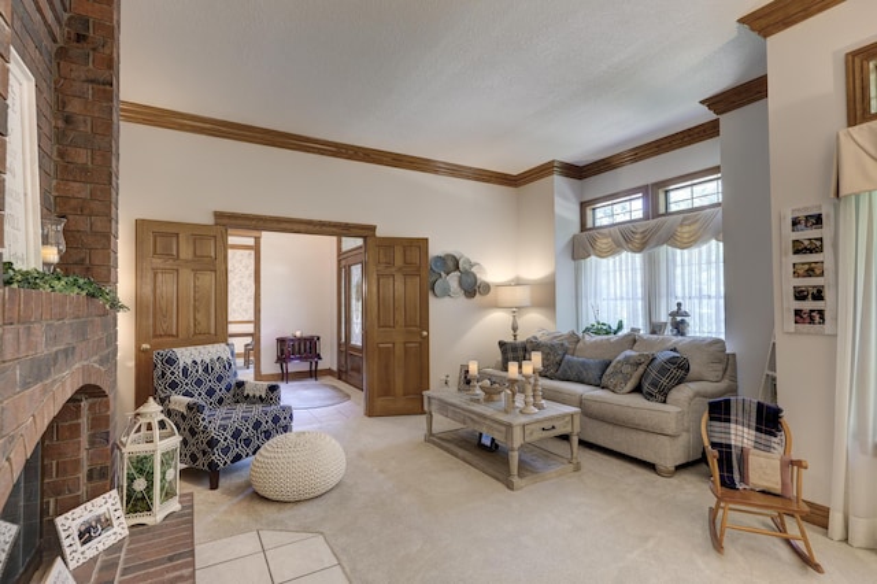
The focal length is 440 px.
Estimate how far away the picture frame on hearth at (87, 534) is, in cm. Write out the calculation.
Opposite edges: (60, 546), (124, 513)
True span ≈ 28.2 cm
Span in the image = √((124 − 60)² + (546 − 513)²) = 72 px
Depth = focal length × true span / span in the image = 440 × 28.2 / 72 = 172.3 cm
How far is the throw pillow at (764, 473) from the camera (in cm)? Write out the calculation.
Opposite edges: (743, 472), (791, 472)
True span ≈ 25.6 cm
Span in the image = 791 − 743 = 48 px
Depth = focal length × true span / span in the image = 440 × 25.6 / 48 = 234.7 cm
